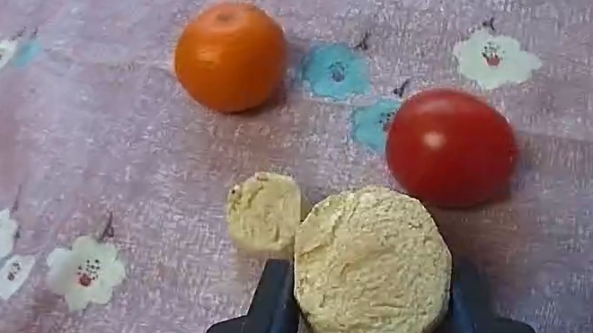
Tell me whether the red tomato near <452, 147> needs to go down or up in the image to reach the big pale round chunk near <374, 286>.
down
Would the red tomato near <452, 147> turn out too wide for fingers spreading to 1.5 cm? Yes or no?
yes
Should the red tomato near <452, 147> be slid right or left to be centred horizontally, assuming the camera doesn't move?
left
